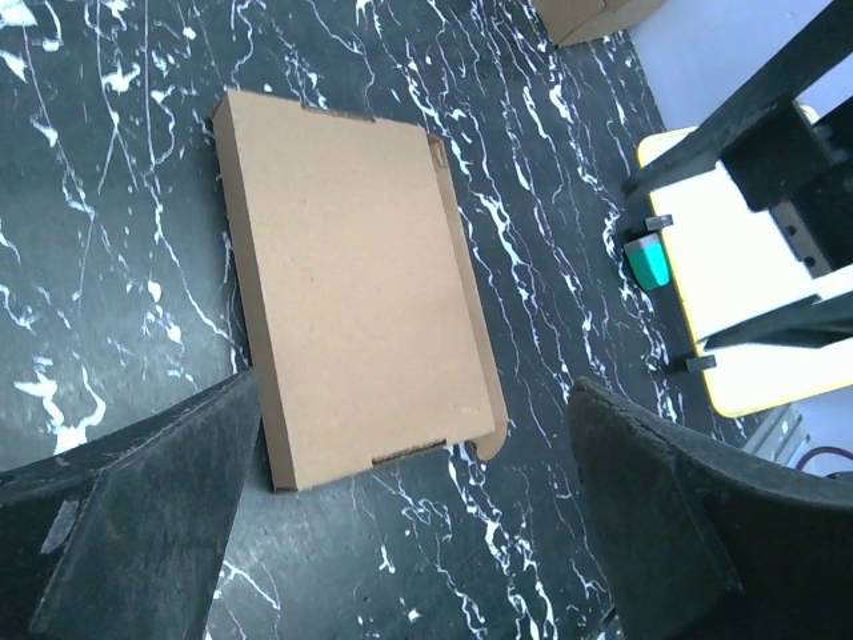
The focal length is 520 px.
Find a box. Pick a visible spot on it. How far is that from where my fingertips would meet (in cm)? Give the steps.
Where the fingertips would meet: at (410, 389), depth ~ 14.9 cm
Box: at (375, 360), depth ~ 27.3 cm
Ahead = object depth - fingertip depth = 27.3 - 14.9 = 12.4 cm
Right of the fingertips ~ -2.0 cm
Down from the fingertips ~ 0.1 cm
Total distance = sqrt(ahead**2 + right**2 + down**2) = sqrt(12.4**2 + (-2.0)**2 + 0.1**2) = 12.6 cm
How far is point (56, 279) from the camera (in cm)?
22.2
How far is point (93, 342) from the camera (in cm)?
22.5
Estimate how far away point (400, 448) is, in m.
0.270
